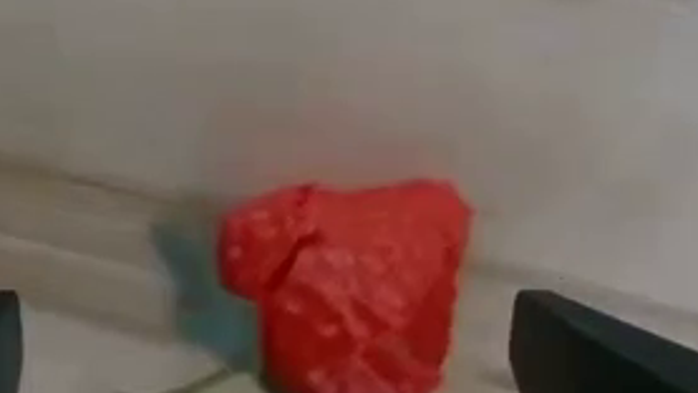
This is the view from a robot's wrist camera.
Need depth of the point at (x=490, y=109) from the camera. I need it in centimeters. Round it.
12 cm
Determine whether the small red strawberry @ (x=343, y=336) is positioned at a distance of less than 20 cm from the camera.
Yes
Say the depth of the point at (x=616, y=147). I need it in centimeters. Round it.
12 cm
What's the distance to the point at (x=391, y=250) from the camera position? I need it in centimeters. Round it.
11 cm
